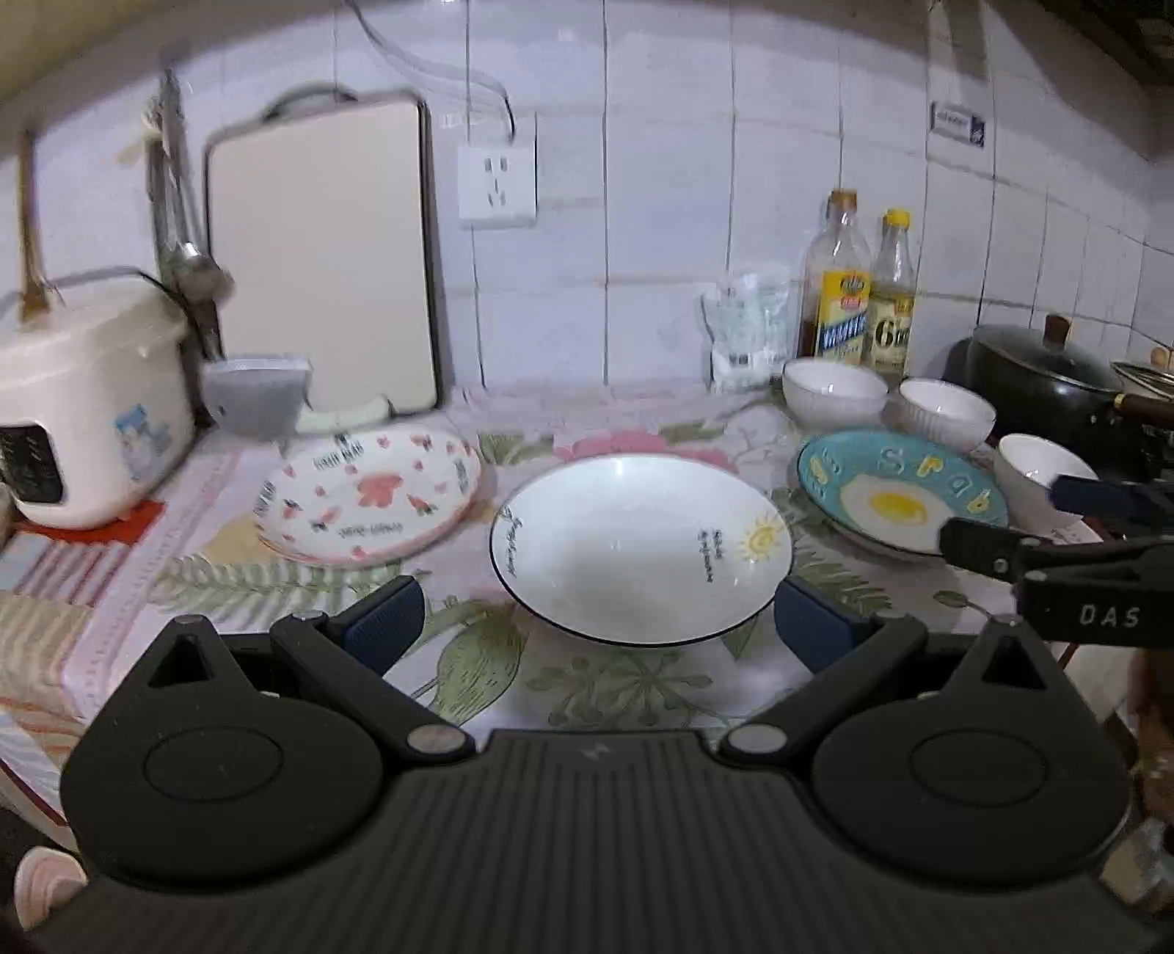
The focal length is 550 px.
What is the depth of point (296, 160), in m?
0.473
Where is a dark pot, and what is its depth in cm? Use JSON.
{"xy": [1041, 374], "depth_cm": 48.2}
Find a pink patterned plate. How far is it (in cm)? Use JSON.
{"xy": [366, 495], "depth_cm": 44.9}
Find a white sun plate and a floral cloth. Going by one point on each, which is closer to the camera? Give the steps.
White sun plate: at (638, 547), depth: about 38.9 cm
Floral cloth: at (469, 674), depth: about 29.6 cm
Compare the depths: 29.6 < 38.9
Closer: floral cloth
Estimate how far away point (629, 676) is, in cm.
29.5
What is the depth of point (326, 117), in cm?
46.1
